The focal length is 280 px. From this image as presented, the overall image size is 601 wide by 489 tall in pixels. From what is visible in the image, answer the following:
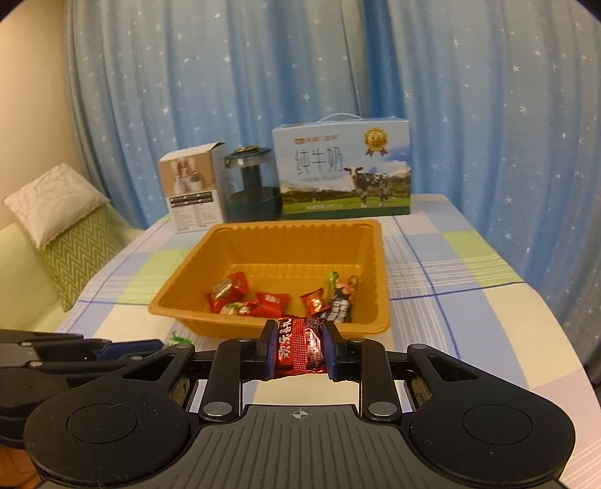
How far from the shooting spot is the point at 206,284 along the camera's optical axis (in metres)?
0.402

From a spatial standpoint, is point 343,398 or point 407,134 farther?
point 407,134

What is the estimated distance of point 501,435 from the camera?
40 mm

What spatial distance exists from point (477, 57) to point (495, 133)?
210 mm

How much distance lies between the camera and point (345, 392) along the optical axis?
25.6 centimetres

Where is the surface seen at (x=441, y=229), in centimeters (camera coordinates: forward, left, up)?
(50.2, -27.9, 6.0)

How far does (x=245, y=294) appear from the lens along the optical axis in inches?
15.54

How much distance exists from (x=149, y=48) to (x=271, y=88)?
0.585 meters

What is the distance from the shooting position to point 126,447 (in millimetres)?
39

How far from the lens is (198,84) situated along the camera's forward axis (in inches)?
31.19

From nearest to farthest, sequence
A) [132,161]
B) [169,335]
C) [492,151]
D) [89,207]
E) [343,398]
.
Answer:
[343,398] < [169,335] < [492,151] < [89,207] < [132,161]

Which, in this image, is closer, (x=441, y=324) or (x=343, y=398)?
(x=343, y=398)

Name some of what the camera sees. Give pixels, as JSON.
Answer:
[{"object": "red-wrapped candy", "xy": [299, 346]}]

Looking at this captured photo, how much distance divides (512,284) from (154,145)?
1.317 meters

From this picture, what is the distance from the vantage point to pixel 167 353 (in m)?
0.082

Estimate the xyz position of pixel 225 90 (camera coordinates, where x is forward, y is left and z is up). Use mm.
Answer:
(773, 240, 548)

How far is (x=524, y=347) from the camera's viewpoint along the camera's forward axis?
0.793 feet

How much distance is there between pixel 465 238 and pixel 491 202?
32.6cm
